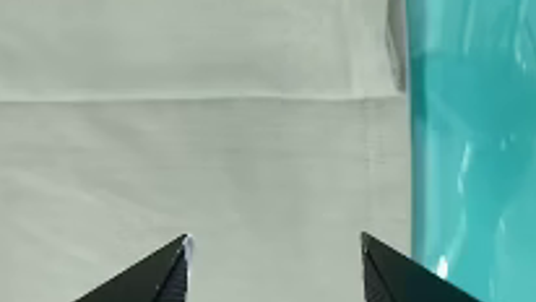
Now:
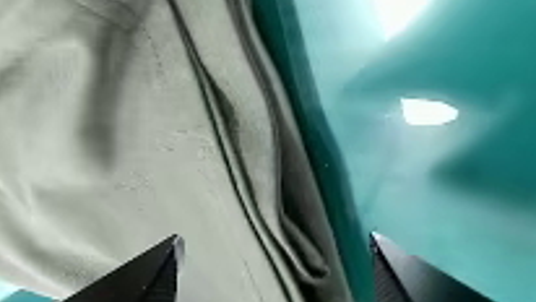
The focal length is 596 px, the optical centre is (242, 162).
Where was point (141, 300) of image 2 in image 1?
on the gripper
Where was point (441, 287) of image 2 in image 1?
on the gripper
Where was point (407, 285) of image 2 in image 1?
on the gripper
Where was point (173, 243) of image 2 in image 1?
on the gripper
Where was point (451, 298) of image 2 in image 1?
on the gripper
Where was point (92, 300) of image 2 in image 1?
on the gripper
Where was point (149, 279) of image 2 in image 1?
on the gripper
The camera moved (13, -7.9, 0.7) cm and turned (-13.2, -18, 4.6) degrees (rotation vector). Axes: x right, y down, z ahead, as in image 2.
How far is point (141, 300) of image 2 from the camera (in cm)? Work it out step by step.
Same point in image 1: it moves with the camera, so can't triangulate
Depth ≈ 13.1 cm
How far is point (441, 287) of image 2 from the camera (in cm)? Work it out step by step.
Same point in image 1: it moves with the camera, so can't triangulate
Depth ≈ 12.6 cm
